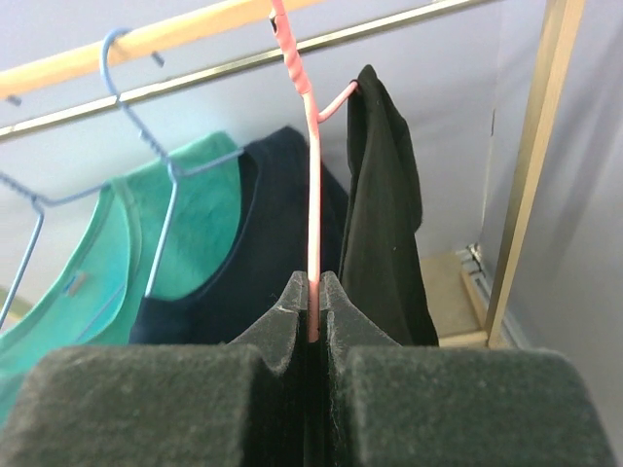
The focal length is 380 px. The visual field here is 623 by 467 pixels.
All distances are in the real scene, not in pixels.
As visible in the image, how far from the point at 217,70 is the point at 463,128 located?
0.434 meters

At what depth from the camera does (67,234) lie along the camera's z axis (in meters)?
0.594

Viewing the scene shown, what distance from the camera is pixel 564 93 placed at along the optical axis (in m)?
0.390

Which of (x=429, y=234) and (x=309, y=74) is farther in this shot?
(x=429, y=234)

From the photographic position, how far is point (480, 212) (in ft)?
2.387

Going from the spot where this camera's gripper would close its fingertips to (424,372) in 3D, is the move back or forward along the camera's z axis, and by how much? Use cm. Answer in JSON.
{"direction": "back", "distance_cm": 11.7}

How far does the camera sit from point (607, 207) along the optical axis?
1.240 ft

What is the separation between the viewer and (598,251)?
415mm

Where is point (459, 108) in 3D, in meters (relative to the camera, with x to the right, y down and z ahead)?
(0.206, -0.189, 0.552)

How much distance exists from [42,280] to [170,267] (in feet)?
1.258

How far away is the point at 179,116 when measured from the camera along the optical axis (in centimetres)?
49.0

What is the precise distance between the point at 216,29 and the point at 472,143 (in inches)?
18.94

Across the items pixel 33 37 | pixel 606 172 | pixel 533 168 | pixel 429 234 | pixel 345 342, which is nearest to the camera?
pixel 345 342

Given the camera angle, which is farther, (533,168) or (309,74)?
(309,74)

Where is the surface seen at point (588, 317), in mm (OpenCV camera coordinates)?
(337, 98, 470)

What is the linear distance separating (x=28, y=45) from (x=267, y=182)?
312 millimetres

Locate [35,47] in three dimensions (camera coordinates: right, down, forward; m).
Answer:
(-0.311, -0.211, 0.416)

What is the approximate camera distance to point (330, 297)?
113 millimetres

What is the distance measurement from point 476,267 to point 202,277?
0.542 m

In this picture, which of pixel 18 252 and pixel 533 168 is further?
pixel 18 252

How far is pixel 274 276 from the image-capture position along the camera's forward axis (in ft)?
1.367

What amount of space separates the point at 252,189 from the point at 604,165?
343 mm

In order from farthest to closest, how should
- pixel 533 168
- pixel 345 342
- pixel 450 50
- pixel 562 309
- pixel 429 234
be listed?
1. pixel 429 234
2. pixel 562 309
3. pixel 450 50
4. pixel 533 168
5. pixel 345 342

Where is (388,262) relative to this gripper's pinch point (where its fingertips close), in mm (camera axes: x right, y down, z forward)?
(40, -3, 62)

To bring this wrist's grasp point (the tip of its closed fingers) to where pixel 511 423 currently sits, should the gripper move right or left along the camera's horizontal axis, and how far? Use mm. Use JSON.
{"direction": "right", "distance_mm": 17}

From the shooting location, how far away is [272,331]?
8.8 cm

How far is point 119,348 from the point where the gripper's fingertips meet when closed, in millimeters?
116
